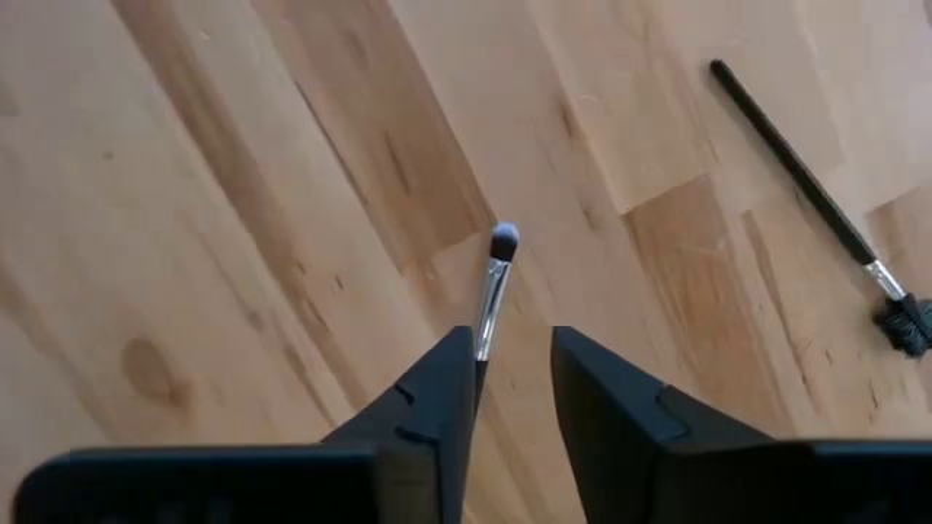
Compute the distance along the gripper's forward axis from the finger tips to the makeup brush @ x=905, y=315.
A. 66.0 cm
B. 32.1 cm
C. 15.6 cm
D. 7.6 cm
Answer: D. 7.6 cm
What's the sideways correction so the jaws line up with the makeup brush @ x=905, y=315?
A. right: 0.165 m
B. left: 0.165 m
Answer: A. right: 0.165 m
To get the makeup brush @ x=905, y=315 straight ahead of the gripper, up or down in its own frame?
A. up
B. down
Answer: B. down
